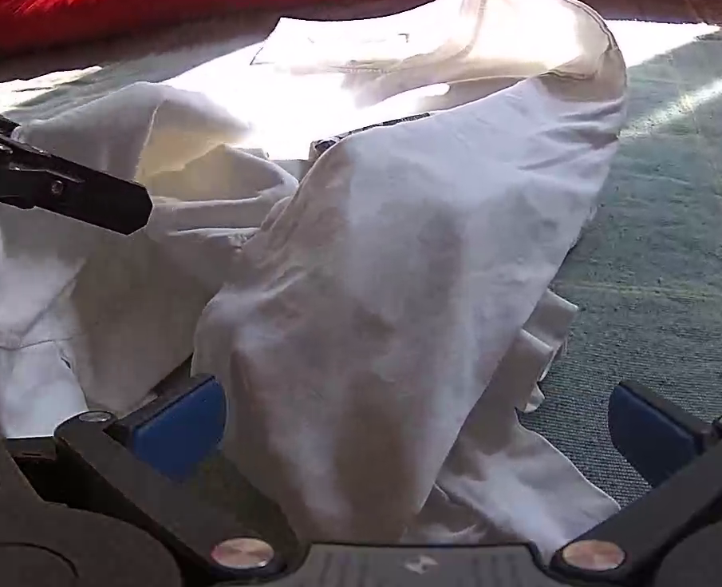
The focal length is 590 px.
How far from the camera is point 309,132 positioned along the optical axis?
0.42 m

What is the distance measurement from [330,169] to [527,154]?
11.3 centimetres

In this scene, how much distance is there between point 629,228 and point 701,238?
4.1 centimetres

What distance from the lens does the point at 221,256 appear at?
0.23 metres

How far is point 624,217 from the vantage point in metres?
0.30

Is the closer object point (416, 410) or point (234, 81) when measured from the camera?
point (416, 410)

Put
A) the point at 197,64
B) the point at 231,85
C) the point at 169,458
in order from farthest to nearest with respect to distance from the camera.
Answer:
1. the point at 197,64
2. the point at 231,85
3. the point at 169,458

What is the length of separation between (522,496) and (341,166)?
0.14 meters

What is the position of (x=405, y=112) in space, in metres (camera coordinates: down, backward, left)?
(-0.126, -0.402, -0.030)

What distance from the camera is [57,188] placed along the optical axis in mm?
182

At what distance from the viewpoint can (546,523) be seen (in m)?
0.19

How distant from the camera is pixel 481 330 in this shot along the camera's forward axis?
0.21 meters

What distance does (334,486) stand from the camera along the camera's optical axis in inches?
7.14

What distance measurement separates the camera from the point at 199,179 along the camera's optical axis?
25.6 cm

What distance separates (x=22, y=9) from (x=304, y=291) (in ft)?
3.16

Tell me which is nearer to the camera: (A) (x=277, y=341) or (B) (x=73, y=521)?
(B) (x=73, y=521)

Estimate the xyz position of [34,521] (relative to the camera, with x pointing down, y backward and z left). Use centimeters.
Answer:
(2.8, -6.0, 4.0)

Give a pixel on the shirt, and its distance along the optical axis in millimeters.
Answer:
(409, 239), 214 millimeters
